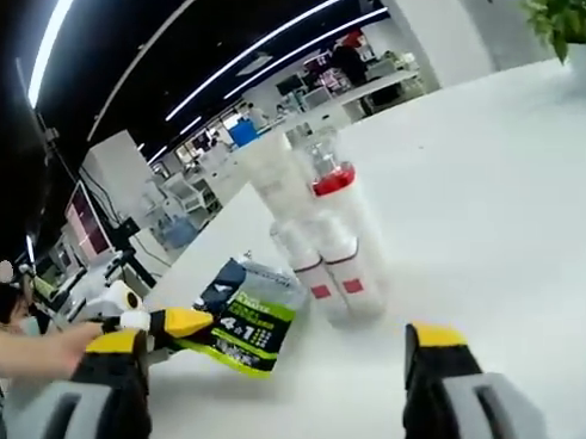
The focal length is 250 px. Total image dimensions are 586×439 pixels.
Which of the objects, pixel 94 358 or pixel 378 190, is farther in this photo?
pixel 378 190

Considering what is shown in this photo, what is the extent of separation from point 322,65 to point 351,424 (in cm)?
515.4

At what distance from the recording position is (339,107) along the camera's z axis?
2.171 meters

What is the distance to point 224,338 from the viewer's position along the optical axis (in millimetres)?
212

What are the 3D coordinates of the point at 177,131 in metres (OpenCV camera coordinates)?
(-2.435, -1.880, 4.683)

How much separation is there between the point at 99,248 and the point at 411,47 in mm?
3097

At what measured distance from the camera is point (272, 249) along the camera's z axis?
449mm

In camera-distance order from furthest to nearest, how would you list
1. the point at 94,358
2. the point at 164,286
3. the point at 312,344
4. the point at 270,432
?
the point at 164,286
the point at 312,344
the point at 270,432
the point at 94,358

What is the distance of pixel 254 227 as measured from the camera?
59.2 cm

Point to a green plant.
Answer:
(569, 0)

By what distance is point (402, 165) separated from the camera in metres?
0.452

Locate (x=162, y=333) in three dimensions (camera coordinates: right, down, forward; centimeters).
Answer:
(-12.4, 11.1, 20.0)

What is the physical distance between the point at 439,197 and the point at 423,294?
0.167m

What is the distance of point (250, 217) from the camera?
2.198ft

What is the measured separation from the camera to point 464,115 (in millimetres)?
489

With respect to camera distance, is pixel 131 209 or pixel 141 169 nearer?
pixel 131 209

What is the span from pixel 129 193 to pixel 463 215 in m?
4.809

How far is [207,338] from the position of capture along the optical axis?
8.20 inches
